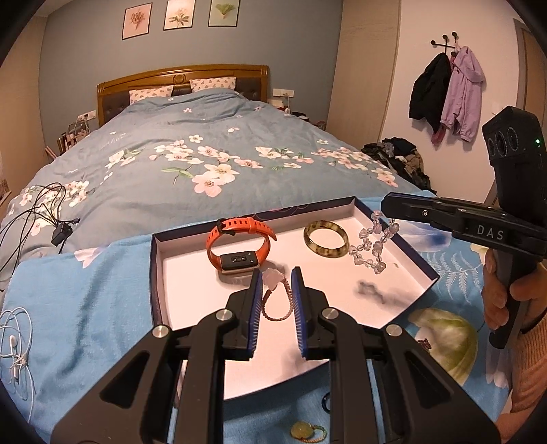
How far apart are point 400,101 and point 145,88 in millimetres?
2336

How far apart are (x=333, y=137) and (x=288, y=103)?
141.6 centimetres

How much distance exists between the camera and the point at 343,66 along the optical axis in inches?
73.70

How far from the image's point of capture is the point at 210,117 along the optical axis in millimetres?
1253

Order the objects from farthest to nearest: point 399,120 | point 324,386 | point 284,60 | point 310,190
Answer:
point 284,60 > point 399,120 > point 310,190 > point 324,386

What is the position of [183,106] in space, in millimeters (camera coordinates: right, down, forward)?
(-733, -907, 1379)

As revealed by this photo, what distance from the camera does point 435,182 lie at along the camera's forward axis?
130.2 cm

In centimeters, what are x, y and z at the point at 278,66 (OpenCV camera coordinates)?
(3.3, -167.3, 183.9)

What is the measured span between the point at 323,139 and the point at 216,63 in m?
1.541

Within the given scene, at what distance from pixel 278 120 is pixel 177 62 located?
4.458 feet

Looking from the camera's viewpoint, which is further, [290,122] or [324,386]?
[290,122]

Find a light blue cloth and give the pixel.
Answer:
[85,300]

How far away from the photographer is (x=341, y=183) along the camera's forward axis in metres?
0.601

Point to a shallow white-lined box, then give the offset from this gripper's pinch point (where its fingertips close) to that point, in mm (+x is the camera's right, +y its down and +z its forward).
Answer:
(403,270), offset (174, 33, 113)

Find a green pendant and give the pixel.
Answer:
(302, 430)

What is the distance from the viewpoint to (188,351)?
6.4cm

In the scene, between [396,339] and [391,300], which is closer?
[396,339]

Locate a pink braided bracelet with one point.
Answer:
[275, 304]

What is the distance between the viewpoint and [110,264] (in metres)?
0.195

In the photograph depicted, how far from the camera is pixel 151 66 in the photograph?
4.476 ft

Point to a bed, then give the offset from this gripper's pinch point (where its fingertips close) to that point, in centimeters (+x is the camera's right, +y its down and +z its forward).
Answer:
(205, 137), offset (-29.3, -38.4, 66.9)

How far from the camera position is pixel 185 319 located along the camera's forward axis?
169mm
